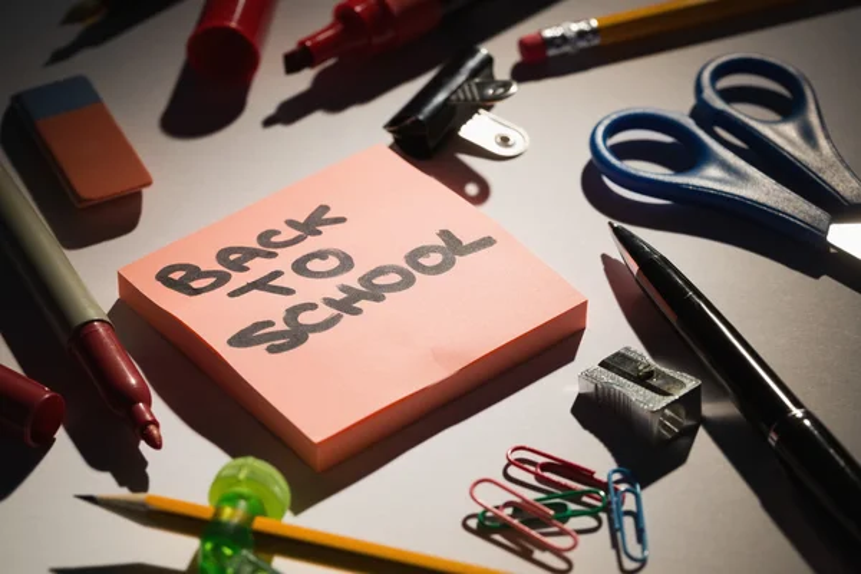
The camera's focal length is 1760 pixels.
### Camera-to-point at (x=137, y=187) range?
427mm

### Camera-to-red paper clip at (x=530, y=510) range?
354mm

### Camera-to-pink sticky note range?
391mm

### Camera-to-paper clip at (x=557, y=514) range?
353mm

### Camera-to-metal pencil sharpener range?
366mm

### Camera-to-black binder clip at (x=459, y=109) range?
443mm

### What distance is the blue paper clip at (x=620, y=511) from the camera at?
354mm

